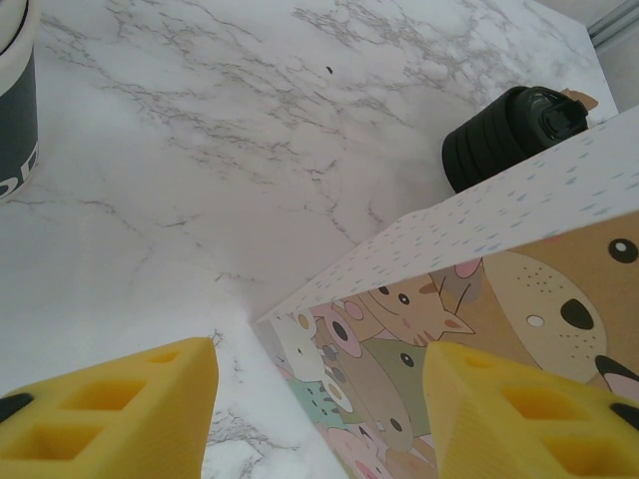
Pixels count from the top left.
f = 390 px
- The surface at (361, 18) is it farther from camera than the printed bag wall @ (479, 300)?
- yes
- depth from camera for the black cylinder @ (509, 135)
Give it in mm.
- About 299 millimeters from the camera.
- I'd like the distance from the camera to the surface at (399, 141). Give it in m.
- About 0.341 meters.
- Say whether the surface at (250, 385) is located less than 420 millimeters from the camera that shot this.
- yes
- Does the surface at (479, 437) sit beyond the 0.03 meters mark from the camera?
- yes
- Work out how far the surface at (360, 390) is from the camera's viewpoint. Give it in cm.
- I'd say 15.2 centimeters.
